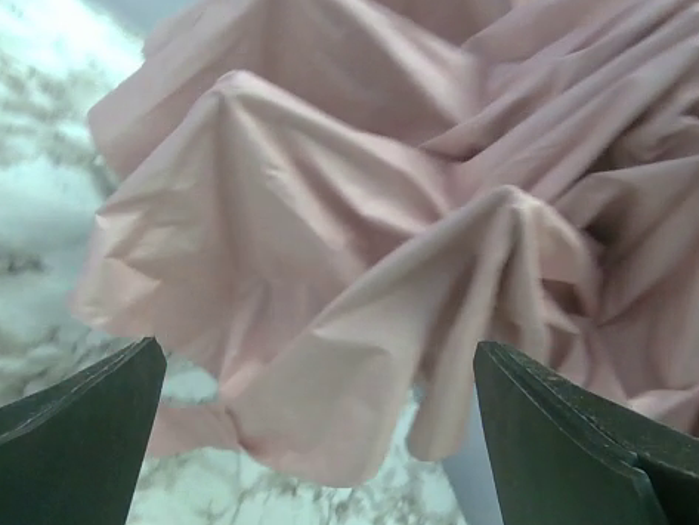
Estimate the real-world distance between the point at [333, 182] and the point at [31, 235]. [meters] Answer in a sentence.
In the real scene, the point at [333, 182] and the point at [31, 235] are separated by 0.259 meters, point to point.
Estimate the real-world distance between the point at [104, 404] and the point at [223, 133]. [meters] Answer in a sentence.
In the real scene, the point at [104, 404] and the point at [223, 133] are separated by 0.150 meters, point to point.
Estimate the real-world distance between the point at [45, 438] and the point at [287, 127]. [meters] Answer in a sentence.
In the real scene, the point at [45, 438] and the point at [287, 127] are separated by 0.171 meters, point to point.
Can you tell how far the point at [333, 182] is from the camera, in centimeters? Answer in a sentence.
From the viewpoint of this photo, the point at [333, 182] is 24.2 centimeters away.
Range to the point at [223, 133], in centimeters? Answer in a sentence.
In this image, the depth of the point at [223, 133] is roughly 23.7 centimeters.
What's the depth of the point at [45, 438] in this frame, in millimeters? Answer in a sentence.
Seen from the camera, the point at [45, 438] lies at a depth of 88 millimeters.
